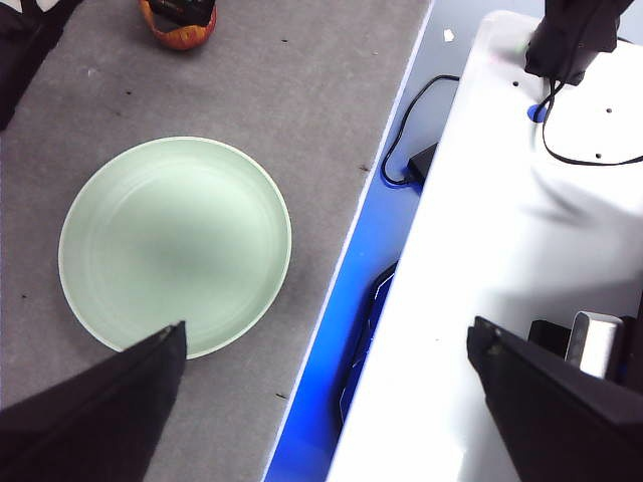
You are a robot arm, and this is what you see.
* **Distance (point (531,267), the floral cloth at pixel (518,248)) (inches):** not in this picture
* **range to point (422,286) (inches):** 16.1
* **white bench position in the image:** (522,251)
